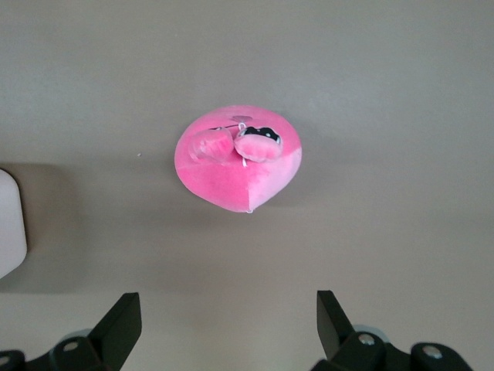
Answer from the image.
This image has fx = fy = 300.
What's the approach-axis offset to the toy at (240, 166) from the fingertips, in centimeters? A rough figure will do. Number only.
21
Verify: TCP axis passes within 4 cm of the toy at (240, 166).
No
